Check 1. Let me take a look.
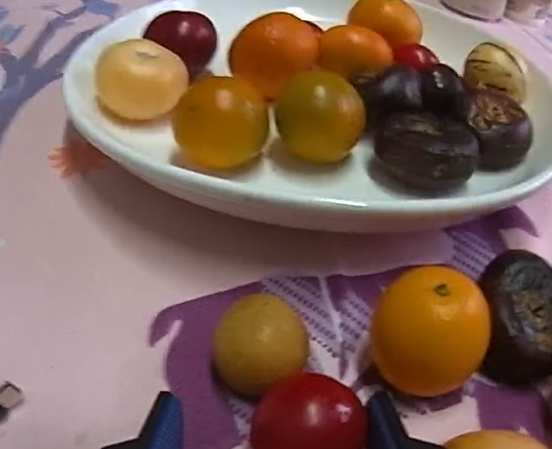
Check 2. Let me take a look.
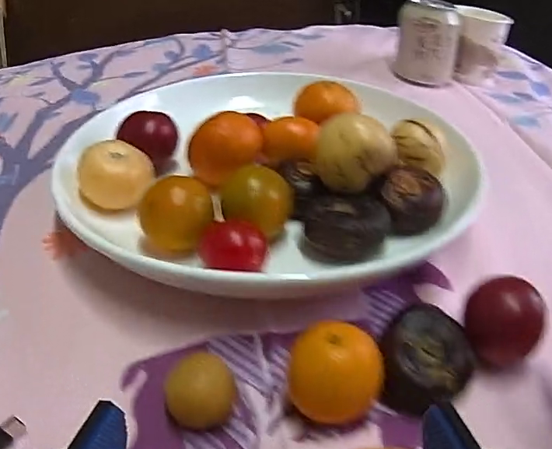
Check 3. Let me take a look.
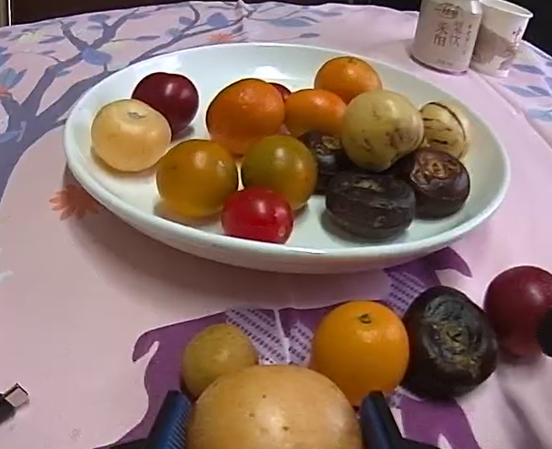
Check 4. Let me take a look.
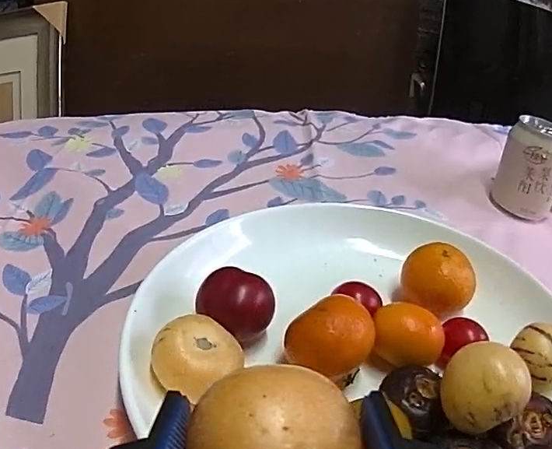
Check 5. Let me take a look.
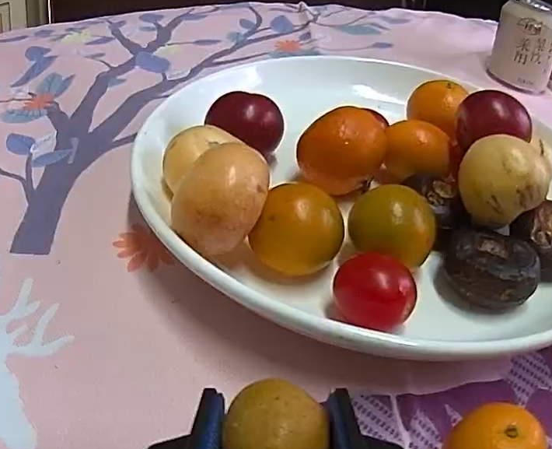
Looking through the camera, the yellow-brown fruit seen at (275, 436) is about 100 mm away.
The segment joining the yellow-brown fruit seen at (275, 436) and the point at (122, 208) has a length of 169 mm.
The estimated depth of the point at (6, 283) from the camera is 196 mm.
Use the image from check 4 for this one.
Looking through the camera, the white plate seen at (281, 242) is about 318 mm away.
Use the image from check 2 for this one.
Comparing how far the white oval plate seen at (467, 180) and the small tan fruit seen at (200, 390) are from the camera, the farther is the white oval plate.
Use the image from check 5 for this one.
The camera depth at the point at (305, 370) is 173 mm.
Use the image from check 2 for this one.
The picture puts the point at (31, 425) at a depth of 163 mm.
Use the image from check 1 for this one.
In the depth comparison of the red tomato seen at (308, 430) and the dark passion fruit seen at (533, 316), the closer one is the red tomato.
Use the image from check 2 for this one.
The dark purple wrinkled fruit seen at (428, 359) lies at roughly 175 mm from the camera.
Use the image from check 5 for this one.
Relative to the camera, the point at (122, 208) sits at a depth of 239 mm.
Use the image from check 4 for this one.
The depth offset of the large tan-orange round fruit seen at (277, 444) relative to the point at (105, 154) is -354 mm.
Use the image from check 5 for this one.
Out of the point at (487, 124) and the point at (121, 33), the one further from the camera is the point at (121, 33).
